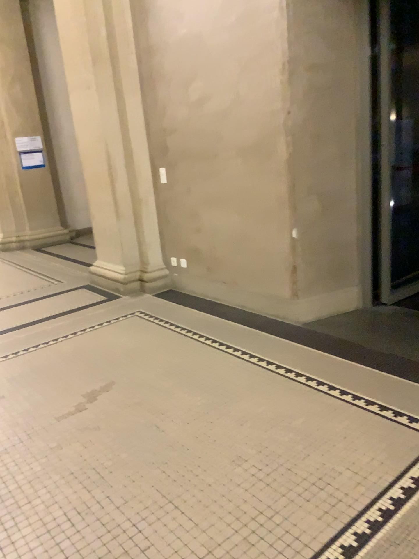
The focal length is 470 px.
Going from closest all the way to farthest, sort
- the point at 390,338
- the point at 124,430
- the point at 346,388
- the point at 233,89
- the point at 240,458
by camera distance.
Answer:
the point at 240,458
the point at 124,430
the point at 346,388
the point at 390,338
the point at 233,89

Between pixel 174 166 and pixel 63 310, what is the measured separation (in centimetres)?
172

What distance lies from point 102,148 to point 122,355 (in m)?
2.32

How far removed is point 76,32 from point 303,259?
9.88ft

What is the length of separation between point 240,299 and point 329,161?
1364mm

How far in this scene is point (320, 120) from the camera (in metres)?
3.35

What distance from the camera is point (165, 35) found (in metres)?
3.95

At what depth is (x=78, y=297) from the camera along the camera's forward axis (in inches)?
187

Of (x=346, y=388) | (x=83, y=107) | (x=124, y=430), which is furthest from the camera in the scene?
(x=83, y=107)

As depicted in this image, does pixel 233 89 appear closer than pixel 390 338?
No

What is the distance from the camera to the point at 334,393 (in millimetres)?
2596

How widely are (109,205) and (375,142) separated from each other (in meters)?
2.64

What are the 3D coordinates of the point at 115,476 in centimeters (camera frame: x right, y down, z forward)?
(-42, 91, 209)

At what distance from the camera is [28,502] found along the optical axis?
1987 mm

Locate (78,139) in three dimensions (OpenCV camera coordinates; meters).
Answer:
(-1.33, -1.37, 4.77)

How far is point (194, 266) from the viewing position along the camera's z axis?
4.48m

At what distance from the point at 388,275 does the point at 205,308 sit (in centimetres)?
156

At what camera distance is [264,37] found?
126 inches

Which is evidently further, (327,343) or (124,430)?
(327,343)

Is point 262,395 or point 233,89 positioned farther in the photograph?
point 233,89

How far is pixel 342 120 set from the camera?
3.42m

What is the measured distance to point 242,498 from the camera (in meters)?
1.89

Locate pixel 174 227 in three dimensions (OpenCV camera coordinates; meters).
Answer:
(-0.33, -0.45, 4.56)
